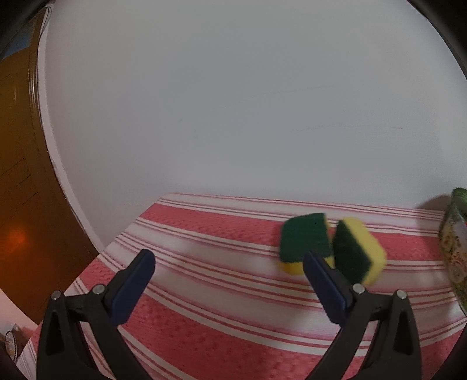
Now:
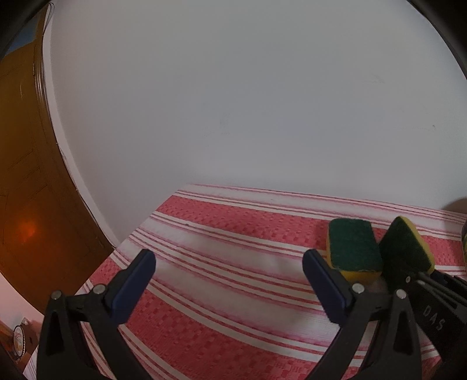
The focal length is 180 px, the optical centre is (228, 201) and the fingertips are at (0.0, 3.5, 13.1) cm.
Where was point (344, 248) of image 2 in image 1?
[296, 246]
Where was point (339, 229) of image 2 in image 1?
[293, 228]
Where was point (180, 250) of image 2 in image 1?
[166, 252]
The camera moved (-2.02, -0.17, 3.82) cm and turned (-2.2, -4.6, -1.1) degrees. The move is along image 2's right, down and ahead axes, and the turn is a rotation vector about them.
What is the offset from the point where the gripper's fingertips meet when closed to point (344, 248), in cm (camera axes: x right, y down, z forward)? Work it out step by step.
In image 1: (296, 246)
Lens distortion: too large to triangulate
Depth by eye ≈ 13.4 cm
Right of the camera ≈ 10.5 cm
Down from the camera ≈ 4.3 cm
Offset = (right, down, depth) - fingertips = (10.5, 4.3, 13.4) - (0.0, 3.5, 13.1) = (10.5, 0.8, 0.3) cm
Would closing now pinch that exact spot? no
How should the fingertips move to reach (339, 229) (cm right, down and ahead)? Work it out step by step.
In image 1: (293, 228)
Lens distortion: too large to triangulate
Depth by eye ≈ 15.4 cm
Right of the camera ≈ 11.1 cm
Down from the camera ≈ 2.8 cm
Offset = (right, down, depth) - fingertips = (11.1, 2.8, 15.4) - (0.0, 3.5, 13.1) = (11.1, -0.7, 2.3) cm
Would closing now pinch that exact spot? no
